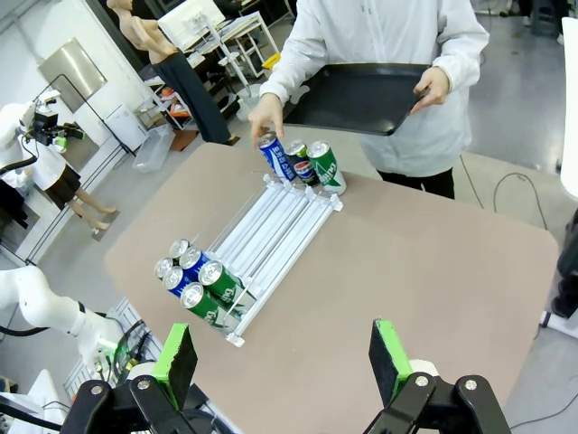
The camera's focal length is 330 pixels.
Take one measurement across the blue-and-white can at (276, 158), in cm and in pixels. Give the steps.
Physical size ≈ 13.4 cm
Edge pixels: (264, 135), (288, 180)
Size in pixels = √((288 - 264)² + (180 - 135)²) = 51 px
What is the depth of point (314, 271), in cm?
65.9
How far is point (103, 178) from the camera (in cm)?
399.9
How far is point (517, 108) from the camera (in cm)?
179.9
